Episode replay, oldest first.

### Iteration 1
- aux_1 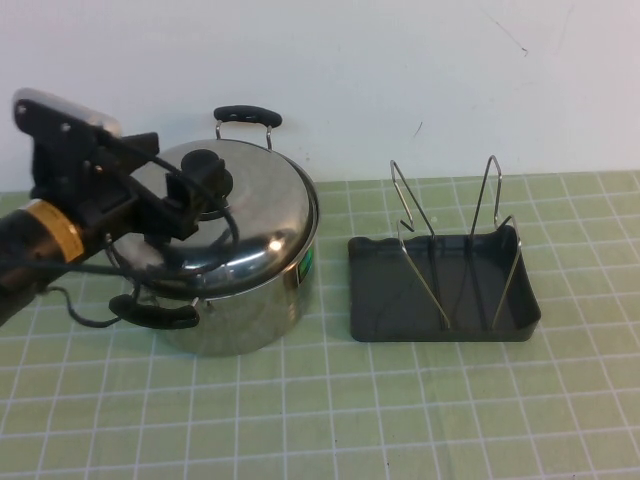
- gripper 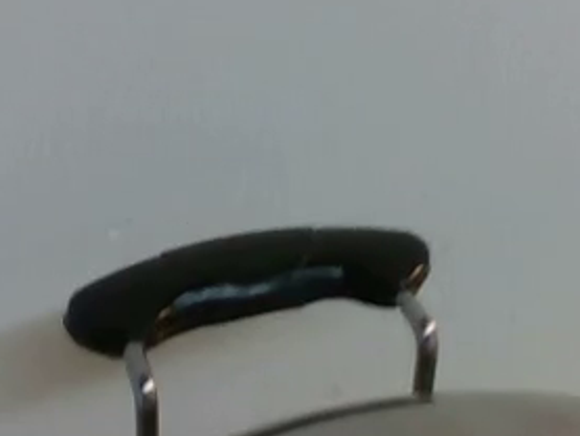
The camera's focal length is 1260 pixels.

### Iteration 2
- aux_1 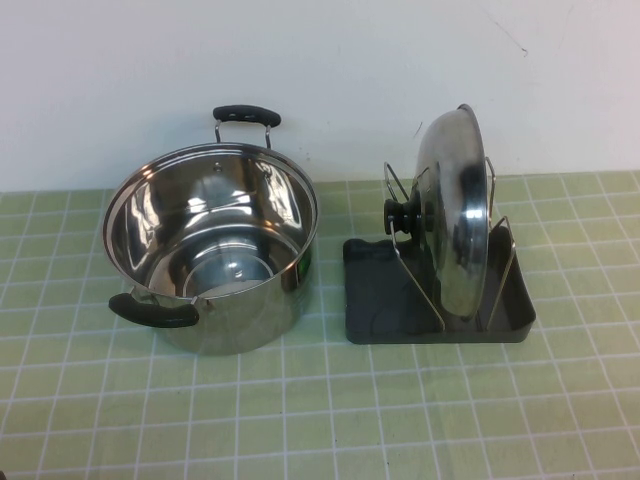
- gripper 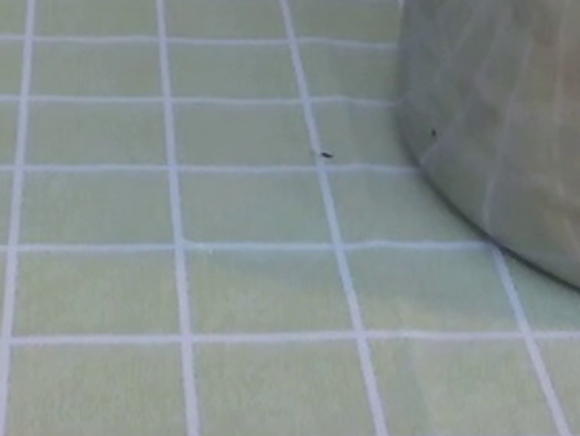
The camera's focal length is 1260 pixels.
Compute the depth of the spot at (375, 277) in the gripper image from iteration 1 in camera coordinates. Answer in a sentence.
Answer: The z-distance from the camera to the spot at (375, 277) in the gripper image from iteration 1 is 276 mm.
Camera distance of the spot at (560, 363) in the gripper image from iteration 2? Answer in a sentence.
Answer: The spot at (560, 363) in the gripper image from iteration 2 has a depth from the camera of 362 mm.
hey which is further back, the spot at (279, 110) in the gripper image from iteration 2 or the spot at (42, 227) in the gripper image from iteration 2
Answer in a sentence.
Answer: Between the spot at (279, 110) in the gripper image from iteration 2 and the spot at (42, 227) in the gripper image from iteration 2, the more distant from the lens is the spot at (279, 110) in the gripper image from iteration 2.
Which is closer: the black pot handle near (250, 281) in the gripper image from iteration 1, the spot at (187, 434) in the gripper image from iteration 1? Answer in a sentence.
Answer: Looking at the black pot handle near (250, 281) in the gripper image from iteration 1 and the spot at (187, 434) in the gripper image from iteration 1, what sits nearer the lens is the black pot handle near (250, 281) in the gripper image from iteration 1.
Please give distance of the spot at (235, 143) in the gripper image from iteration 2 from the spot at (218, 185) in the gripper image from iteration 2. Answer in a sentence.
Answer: Measured point to point, the spot at (235, 143) in the gripper image from iteration 2 and the spot at (218, 185) in the gripper image from iteration 2 are 25 mm apart.
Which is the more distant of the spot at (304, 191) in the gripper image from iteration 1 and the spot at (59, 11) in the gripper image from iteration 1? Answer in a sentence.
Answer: Between the spot at (304, 191) in the gripper image from iteration 1 and the spot at (59, 11) in the gripper image from iteration 1, the greater distance from the camera belongs to the spot at (304, 191) in the gripper image from iteration 1.
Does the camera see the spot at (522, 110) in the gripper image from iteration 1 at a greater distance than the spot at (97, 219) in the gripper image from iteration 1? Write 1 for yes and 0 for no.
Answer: 1
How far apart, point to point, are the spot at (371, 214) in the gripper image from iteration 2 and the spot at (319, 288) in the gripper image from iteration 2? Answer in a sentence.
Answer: The segment joining the spot at (371, 214) in the gripper image from iteration 2 and the spot at (319, 288) in the gripper image from iteration 2 has a length of 42 mm.
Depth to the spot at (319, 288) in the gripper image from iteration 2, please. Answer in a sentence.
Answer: The camera sees the spot at (319, 288) in the gripper image from iteration 2 at a depth of 380 mm.
